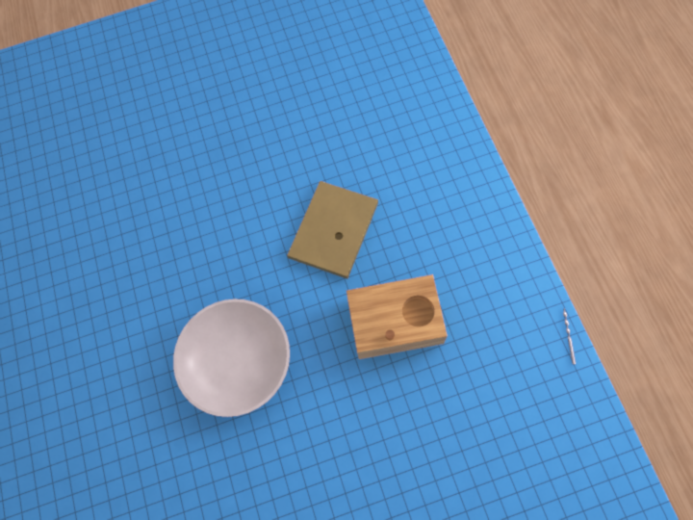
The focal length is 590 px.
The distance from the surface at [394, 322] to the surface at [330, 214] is 152 mm.
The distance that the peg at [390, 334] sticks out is 8 mm.
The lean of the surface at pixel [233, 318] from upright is 53°.
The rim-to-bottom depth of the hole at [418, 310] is 14 mm.
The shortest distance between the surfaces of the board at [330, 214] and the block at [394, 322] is 24 mm.
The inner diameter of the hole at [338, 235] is 10 mm.
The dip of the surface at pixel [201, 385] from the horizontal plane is 36°.
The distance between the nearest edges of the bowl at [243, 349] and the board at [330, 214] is 67 mm.
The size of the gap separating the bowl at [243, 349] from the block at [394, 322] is 68 mm.
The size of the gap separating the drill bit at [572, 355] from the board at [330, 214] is 227 mm.
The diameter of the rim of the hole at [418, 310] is 33 mm.
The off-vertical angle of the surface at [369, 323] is 90°.
